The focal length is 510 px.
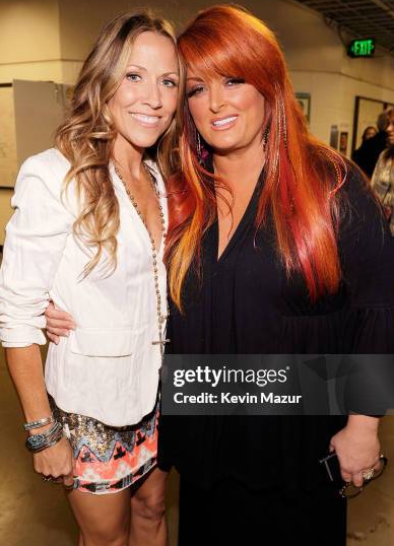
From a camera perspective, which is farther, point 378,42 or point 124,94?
point 378,42

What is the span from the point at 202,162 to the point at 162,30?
390 millimetres

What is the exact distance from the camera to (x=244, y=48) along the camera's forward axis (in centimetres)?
132

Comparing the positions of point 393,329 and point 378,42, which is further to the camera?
point 378,42

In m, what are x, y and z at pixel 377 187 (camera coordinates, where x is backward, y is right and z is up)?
(-4.46, 1.55, 0.74)

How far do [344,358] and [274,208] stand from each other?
44cm

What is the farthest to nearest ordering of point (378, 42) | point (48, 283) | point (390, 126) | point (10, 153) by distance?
point (378, 42), point (10, 153), point (390, 126), point (48, 283)

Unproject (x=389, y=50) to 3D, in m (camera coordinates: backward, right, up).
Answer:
(-10.81, 4.00, 4.63)

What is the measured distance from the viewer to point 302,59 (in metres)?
8.35

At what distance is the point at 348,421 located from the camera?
136cm

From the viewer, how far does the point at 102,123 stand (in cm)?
139

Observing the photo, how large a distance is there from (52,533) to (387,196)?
3592mm

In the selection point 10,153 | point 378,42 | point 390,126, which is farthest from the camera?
point 378,42

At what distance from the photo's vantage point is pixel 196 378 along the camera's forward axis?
1.43 m

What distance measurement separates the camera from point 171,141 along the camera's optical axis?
1636mm

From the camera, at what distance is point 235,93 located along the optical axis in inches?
54.1

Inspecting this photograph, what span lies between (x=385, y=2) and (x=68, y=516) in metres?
7.69

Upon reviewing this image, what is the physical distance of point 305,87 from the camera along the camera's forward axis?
856 cm

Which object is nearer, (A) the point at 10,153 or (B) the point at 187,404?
(B) the point at 187,404

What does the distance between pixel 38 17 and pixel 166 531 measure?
6218 millimetres

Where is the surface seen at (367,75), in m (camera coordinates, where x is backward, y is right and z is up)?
(-10.04, 3.29, 3.82)

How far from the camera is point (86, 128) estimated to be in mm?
1375

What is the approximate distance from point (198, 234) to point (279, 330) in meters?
0.34
